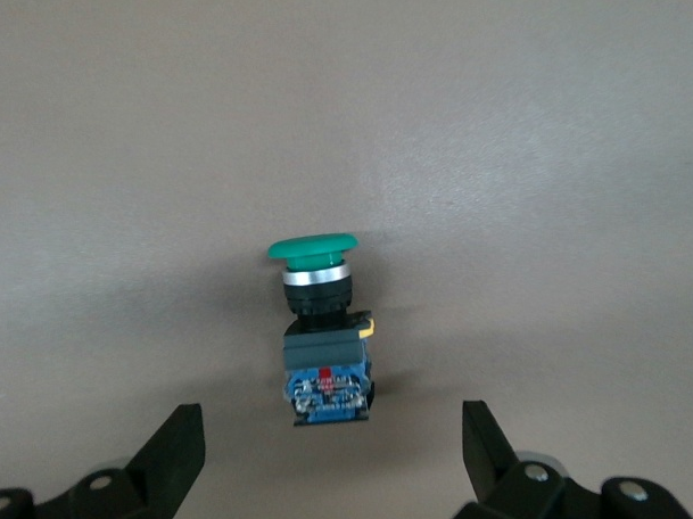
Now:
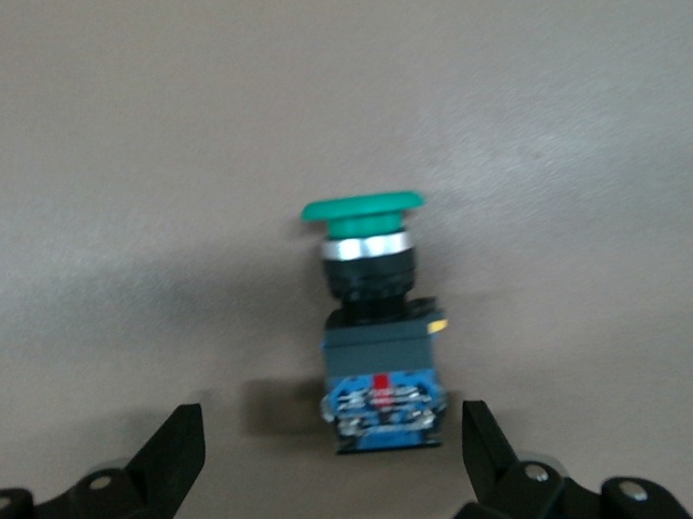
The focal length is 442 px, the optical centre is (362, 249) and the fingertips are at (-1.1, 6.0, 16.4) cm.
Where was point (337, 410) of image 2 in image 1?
[294, 394]
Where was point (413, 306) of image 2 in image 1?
[350, 318]
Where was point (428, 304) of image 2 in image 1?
[363, 316]
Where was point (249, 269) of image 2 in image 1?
[233, 288]
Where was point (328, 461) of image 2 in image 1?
[288, 430]
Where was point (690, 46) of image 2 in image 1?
[563, 120]
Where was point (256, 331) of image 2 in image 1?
[238, 336]
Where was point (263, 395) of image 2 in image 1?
[241, 383]
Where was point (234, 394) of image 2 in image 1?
[220, 383]
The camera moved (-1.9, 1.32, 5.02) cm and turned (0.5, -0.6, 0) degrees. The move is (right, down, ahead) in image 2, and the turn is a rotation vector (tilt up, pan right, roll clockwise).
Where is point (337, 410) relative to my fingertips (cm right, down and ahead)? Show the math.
Same point in image 1: (294, 394)
Lens distortion: small
With the camera's turn undone = (294, 394) rotated by (-0.5, 0.6, 0) degrees = (299, 398)
Parallax in x = 299 − 337 = -38 px
Pixels from centre = 299 − 362 = -63 px
Depth = (focal length × move right − pixels from centre × move ahead) / parallax = (442 × (-1.9) − (-63) × 5.02) / (-38) = (-839.8 − (-316.26)) / (-38) = -523.54 / (-38) = 13.8 cm
Right of the camera = (x − centre x) × depth / focal length = (337 − 362) × 13.8 / 442 = -0.8 cm
Down from the camera = (y − centre y) × depth / focal length = (410 − 249) × 13.8 / 442 = 5.0 cm
Offset = (right, down, depth) − fingertips = (-0.8, 5.0, 13.8) − (-1.1, 6.0, 16.4) = (0.3, -1.0, -2.6) cm
If I closed now, would that point be between the fingertips? maybe
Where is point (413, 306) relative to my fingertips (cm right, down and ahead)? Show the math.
Same point in image 1: (350, 318)
Lens distortion: small
With the camera's turn undone = (350, 318) rotated by (-0.5, 0.6, 0) degrees = (355, 322)
Parallax in x = 355 − 413 = -58 px
Pixels from centre = 355 − 362 = -7 px
Depth = (focal length × move right − pixels from centre × move ahead) / parallax = (442 × (-1.9) − (-7) × 5.02) / (-58) = (-839.8 − (-35.14)) / (-58) = -804.66 / (-58) = 13.9 cm
Right of the camera = (x − centre x) × depth / focal length = (413 − 362) × 13.9 / 442 = 1.6 cm
Down from the camera = (y − centre y) × depth / focal length = (306 − 249) × 13.9 / 442 = 1.8 cm
Offset = (right, down, depth) − fingertips = (1.6, 1.8, 13.9) − (-1.1, 6.0, 16.4) = (2.7, -4.2, -2.5) cm
If I closed now, would that point be between the fingertips? no
